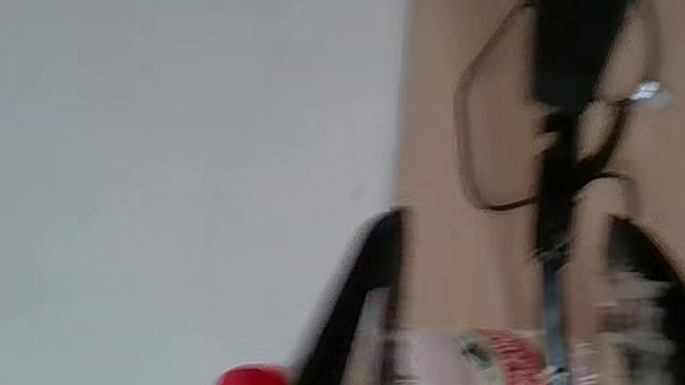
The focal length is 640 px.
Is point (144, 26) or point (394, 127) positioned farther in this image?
point (394, 127)

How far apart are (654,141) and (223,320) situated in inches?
12.12

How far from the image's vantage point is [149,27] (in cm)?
44.8

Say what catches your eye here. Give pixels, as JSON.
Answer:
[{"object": "cable", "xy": [556, 359]}]

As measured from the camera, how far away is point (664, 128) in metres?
0.357

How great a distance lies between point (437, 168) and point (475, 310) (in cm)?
12.8

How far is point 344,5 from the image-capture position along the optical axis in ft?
1.765

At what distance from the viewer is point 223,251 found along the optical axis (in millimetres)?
455

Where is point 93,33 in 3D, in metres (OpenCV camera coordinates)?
(-0.150, -0.096, 0.429)

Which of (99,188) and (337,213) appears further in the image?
(337,213)

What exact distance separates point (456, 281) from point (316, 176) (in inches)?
5.35

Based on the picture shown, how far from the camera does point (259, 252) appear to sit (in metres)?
0.469

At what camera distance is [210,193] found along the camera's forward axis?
0.456 meters

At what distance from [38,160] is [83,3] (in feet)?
0.333

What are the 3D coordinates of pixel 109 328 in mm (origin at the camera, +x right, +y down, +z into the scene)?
(-141, 85, 409)

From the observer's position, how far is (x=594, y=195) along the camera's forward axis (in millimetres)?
385

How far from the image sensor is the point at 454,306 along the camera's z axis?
46.8 cm

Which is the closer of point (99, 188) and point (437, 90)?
point (99, 188)
